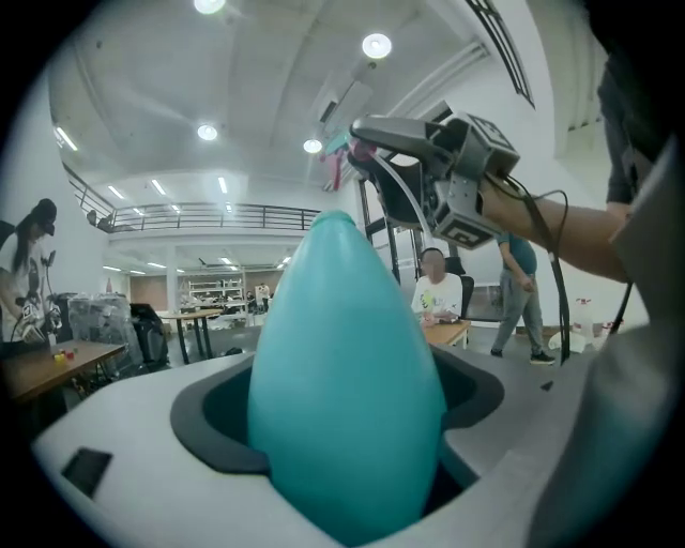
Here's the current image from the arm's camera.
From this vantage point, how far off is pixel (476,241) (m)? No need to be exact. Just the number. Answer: 0.13
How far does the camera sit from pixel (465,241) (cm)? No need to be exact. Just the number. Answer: 13
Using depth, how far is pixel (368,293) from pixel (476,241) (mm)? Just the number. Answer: 136
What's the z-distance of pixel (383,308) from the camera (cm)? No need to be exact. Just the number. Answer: 6
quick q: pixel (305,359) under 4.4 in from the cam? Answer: yes
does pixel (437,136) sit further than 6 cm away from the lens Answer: yes
